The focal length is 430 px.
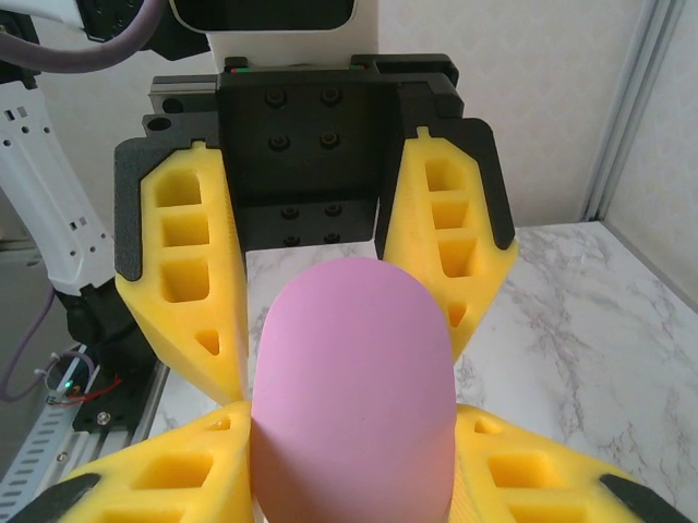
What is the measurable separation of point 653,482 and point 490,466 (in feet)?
1.516

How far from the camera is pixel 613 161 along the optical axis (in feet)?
2.479

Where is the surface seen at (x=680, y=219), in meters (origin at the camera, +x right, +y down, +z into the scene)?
(0.494, -0.068, 0.636)

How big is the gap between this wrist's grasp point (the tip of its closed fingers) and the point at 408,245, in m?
0.050

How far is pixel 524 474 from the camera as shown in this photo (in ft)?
0.229

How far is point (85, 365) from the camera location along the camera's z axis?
55.3cm

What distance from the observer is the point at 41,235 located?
0.403 m

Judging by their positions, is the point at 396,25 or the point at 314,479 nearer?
the point at 314,479

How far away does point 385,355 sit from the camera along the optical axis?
0.282ft

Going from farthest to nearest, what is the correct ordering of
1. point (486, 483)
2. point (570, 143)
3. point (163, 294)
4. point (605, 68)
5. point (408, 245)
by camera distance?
point (570, 143) > point (605, 68) > point (408, 245) > point (163, 294) > point (486, 483)

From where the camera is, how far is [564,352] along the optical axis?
53.4 cm

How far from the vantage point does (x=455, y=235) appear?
0.359ft

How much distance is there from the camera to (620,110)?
0.712m

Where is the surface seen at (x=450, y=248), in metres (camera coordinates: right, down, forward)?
(0.026, -0.004, 0.110)

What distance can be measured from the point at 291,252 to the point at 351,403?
2.181 feet

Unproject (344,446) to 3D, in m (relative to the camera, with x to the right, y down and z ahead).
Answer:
(-0.001, 0.033, 0.078)

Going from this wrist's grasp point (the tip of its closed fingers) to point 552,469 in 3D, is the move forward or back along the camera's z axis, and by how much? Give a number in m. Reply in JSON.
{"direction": "back", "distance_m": 0.028}

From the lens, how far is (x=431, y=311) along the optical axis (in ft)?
0.301

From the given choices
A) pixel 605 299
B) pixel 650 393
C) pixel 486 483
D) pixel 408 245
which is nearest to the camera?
pixel 486 483

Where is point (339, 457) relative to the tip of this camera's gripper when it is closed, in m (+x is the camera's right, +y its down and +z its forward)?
(-0.002, -0.001, -0.016)

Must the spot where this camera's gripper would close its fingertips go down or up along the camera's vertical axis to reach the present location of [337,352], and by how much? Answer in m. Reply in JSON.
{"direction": "up", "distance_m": 0.018}

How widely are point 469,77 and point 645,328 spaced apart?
44.1 centimetres

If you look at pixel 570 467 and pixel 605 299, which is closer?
pixel 570 467

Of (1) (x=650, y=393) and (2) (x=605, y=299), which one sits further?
(2) (x=605, y=299)

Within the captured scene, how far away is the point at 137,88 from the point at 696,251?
0.843 metres

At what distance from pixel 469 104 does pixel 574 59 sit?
0.170 meters

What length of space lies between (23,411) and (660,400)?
28.76 inches
